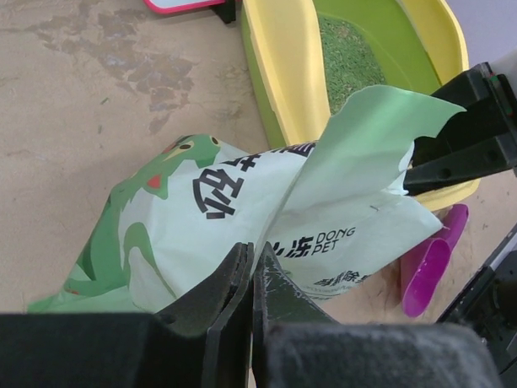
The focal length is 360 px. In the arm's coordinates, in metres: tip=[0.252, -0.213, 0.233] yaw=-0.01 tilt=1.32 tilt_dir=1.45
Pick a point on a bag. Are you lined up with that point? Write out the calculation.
Bag: at (248, 202)
Spot straight below the gripper: (167, 317)
Offset right in the picture ≈ 0.010 m
Offset up in the picture ≈ 0.039 m
Picture right, in the arm's axes = (cos(yaw), sin(yaw)) = (cos(-0.01), sin(-0.01)) = (1.000, -0.010)
Picture up, in the arm's axes = (-sin(yaw), cos(yaw)) = (0.010, 1.000)
Move = offset right × picture right + offset up × picture up = 0.010 × (1.000, -0.010) + 0.039 × (0.010, 1.000) = (0.010, 0.039) m
Target = tip + move = (0.252, -0.213) + (0.010, 0.039) = (0.262, -0.174) m
Length of the move = √(0.010² + 0.039²) = 0.040 m
Lined up (within 0.02 m)? 0.040 ≥ 0.02, so no
